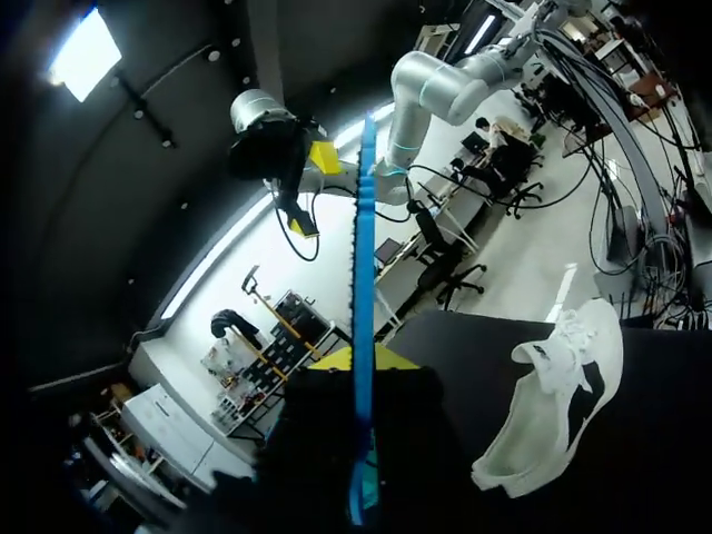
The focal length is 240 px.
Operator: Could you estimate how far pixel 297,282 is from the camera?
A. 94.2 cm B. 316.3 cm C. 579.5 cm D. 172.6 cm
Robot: B
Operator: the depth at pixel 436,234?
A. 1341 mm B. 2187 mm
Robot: B
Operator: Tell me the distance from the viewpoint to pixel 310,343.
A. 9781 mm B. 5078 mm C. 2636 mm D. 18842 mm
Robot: C
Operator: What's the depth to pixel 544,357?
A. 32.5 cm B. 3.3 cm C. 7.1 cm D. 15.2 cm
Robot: D
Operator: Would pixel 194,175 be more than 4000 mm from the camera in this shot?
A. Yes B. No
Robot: B
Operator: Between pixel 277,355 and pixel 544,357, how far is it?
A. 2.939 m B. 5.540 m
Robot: A
